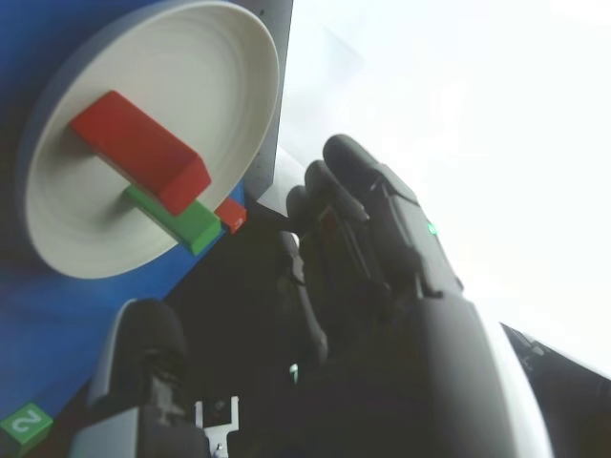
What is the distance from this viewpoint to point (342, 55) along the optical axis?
27.5cm

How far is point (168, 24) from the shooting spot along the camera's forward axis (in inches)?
6.16

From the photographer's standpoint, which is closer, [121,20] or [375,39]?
[121,20]

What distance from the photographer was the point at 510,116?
0.256m

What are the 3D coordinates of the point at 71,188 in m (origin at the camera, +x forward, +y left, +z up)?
(0.178, 0.147, 0.032)

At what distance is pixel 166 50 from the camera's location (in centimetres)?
17.1

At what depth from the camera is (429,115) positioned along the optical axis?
11.33 inches

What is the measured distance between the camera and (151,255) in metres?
0.261

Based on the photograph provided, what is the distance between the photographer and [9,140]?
134 mm

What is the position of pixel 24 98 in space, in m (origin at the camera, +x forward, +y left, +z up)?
(0.128, 0.127, 0.061)

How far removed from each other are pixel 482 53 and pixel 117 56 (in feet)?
0.767

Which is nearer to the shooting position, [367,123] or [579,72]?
[579,72]

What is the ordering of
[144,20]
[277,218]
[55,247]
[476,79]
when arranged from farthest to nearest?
1. [277,218]
2. [476,79]
3. [55,247]
4. [144,20]

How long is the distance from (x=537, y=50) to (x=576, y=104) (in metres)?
0.052

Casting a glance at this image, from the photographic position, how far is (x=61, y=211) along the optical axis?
0.179m

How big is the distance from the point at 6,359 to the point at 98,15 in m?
0.243

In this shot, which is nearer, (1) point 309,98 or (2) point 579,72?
(2) point 579,72

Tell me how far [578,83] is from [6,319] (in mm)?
416

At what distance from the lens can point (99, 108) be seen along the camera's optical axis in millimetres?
154

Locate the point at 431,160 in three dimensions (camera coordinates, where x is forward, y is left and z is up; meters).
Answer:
(0.328, -0.109, 0.087)

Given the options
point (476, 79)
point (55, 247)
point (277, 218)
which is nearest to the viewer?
point (55, 247)

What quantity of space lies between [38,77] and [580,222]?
41.7cm

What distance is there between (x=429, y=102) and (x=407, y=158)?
0.070 m
